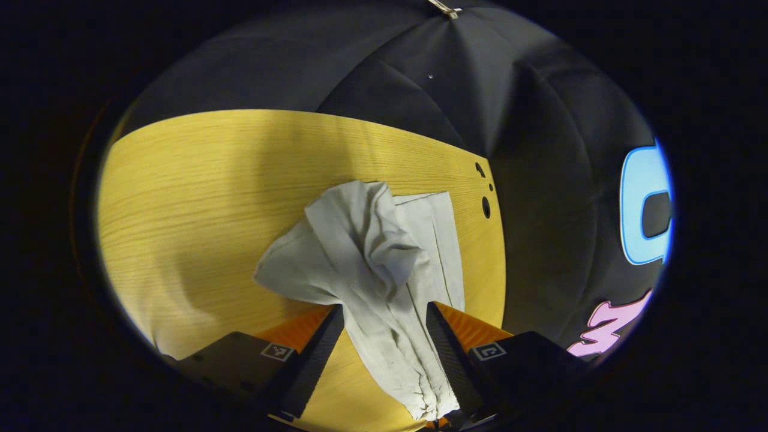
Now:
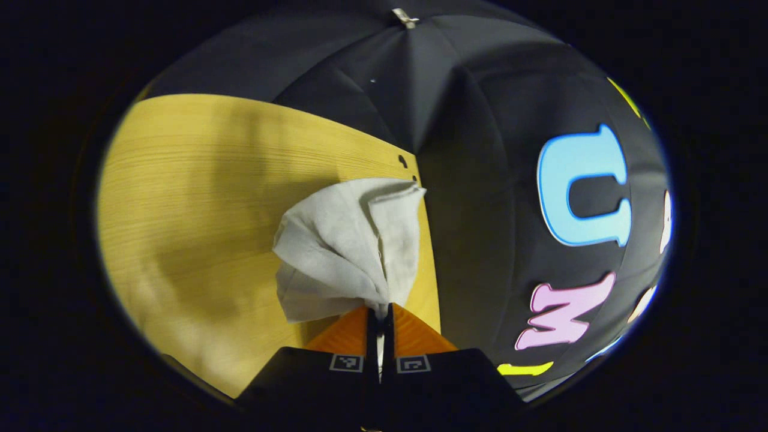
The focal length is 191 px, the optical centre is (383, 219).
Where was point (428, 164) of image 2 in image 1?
[502, 170]
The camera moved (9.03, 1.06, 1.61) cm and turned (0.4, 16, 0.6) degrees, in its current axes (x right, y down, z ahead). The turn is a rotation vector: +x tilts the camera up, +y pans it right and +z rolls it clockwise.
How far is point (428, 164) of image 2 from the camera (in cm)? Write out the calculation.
In image 1: (502, 170)
Lens distortion: too large to triangulate
Estimated depth ≈ 50.7 cm
